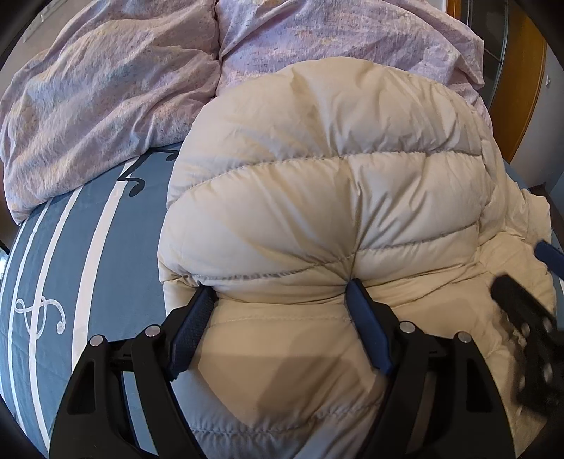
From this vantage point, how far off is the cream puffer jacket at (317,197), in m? About 0.087m.
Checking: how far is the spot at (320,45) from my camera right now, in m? About 0.211m.
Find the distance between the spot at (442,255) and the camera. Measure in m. About 0.099m.
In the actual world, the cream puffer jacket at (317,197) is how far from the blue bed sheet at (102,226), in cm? About 26.6cm.
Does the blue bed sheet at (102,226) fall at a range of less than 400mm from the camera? Yes.
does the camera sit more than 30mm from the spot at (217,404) Yes.
